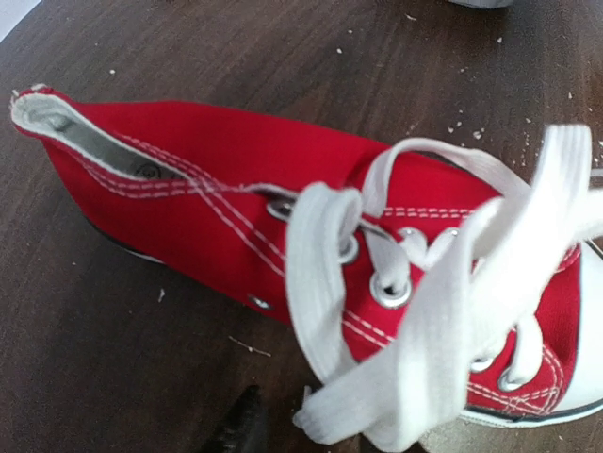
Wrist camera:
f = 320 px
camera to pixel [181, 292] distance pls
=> roughly 13 cm
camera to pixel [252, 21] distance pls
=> roughly 17 cm
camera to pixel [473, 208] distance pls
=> roughly 10 cm
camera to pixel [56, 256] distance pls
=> roughly 13 cm
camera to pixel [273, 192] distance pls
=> roughly 8 cm
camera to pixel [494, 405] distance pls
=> roughly 7 cm
